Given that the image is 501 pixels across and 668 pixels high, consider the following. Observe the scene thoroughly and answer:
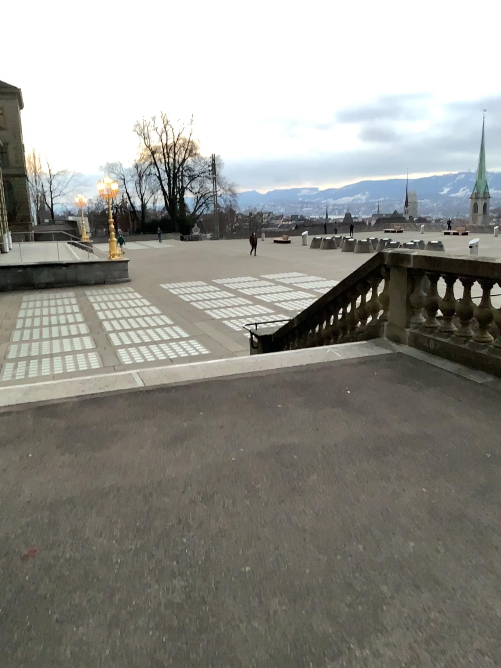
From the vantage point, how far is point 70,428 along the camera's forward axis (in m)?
4.27

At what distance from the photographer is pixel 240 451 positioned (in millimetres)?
3783

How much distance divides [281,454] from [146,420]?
1.25 meters

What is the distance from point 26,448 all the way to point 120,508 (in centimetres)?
120

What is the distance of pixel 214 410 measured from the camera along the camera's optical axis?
15.1 ft

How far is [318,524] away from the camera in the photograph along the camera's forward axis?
9.31 feet

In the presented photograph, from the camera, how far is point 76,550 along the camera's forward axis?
2.69m

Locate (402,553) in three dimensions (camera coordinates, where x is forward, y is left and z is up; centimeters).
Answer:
(258, -71, -106)

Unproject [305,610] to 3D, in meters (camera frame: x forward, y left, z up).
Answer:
(2.22, -0.22, -1.14)

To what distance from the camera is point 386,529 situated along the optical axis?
2775 millimetres

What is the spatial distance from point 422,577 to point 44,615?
5.23 feet

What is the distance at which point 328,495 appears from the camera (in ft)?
10.3

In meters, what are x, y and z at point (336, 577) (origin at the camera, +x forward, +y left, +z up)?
(2.42, -0.38, -1.09)

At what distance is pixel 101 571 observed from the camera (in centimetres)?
252

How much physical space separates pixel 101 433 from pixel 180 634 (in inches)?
87.9

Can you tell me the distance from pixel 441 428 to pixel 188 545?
2.20m

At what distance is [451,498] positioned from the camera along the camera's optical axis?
306 centimetres
